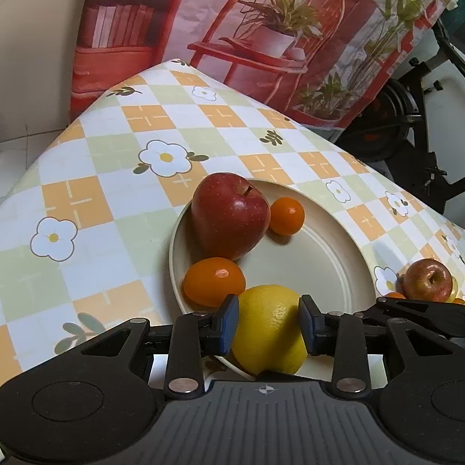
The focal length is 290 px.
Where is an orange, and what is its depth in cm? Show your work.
Pixel: (212, 278)
Endpoints: (187, 297), (238, 266)
Size in pixels = √((238 - 187)² + (297 - 266)²) = 60 px
Real size ≈ 4.1 cm
Depth = focal length × real size / size in pixels = 290 × 4.1 / 60 = 19.8 cm
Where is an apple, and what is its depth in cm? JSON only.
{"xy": [229, 211], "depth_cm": 18.9}
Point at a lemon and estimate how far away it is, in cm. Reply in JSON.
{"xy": [267, 342], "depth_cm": 15.6}
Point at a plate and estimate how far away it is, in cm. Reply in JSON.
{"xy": [320, 261], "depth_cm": 28.7}
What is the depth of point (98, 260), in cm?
18.4
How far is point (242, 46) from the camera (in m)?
0.67
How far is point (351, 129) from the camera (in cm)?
142.2
